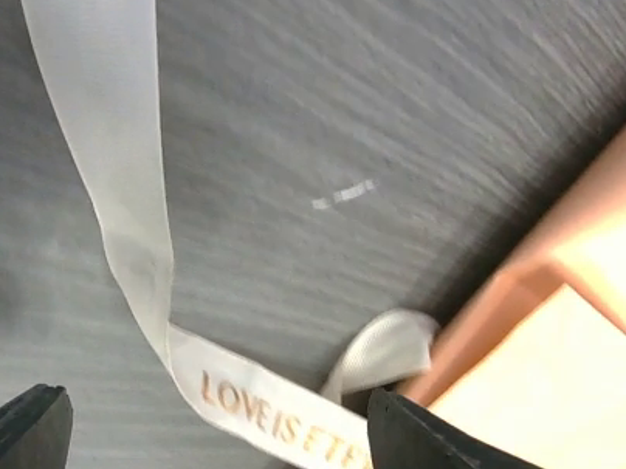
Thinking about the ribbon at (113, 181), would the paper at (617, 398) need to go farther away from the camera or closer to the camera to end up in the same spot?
Closer.

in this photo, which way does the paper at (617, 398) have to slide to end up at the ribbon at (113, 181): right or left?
Left.

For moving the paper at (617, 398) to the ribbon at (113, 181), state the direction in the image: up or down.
Up.

